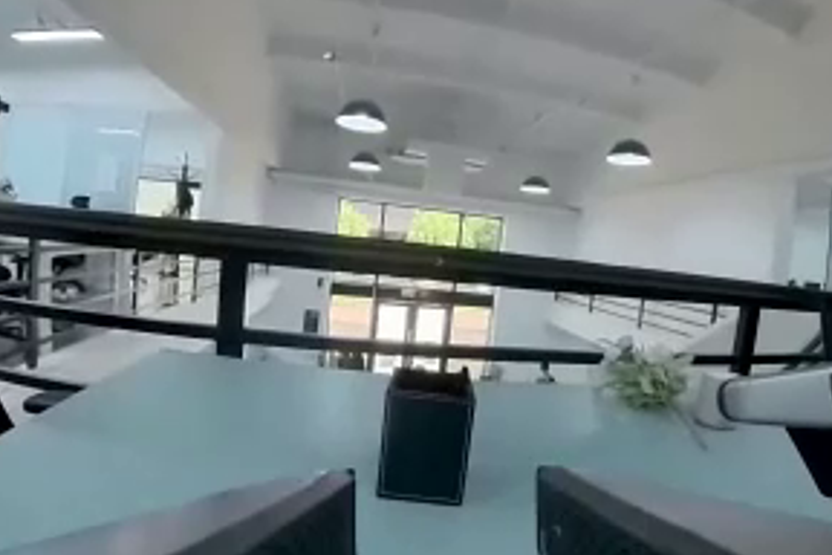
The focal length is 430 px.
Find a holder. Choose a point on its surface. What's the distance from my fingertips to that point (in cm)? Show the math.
Where the fingertips would meet: at (487, 461), depth ~ 11.0 cm
Holder: at (429, 440), depth ~ 42.2 cm
Forward = object depth - fingertip depth = 42.2 - 11.0 = 31.2 cm
Right of the fingertips ~ -3.7 cm
Down from the fingertips ~ 12.9 cm
Distance = sqrt(forward**2 + right**2 + down**2) = sqrt(31.2**2 + (-3.7)**2 + 12.9**2) = 34.0 cm
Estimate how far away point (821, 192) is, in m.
4.785
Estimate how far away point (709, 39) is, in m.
4.491
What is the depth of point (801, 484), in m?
0.484
